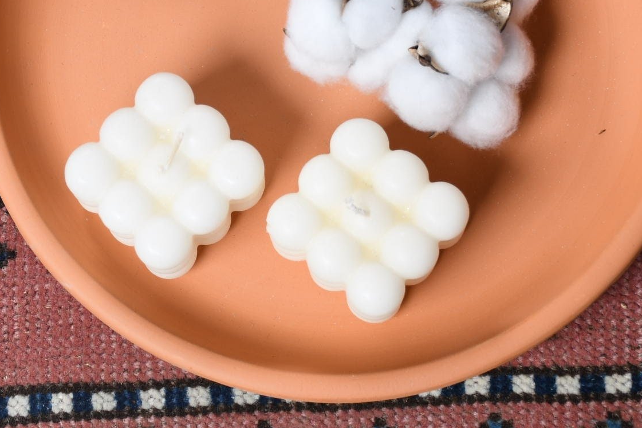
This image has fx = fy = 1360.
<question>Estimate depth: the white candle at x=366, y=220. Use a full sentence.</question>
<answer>Seen from the camera, the white candle at x=366, y=220 lies at a depth of 0.475 meters.</answer>
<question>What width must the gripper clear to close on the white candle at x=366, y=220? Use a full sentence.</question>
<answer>The white candle at x=366, y=220 is approximately 0.059 meters in width.</answer>
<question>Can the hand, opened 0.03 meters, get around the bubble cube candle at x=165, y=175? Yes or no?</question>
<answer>no</answer>
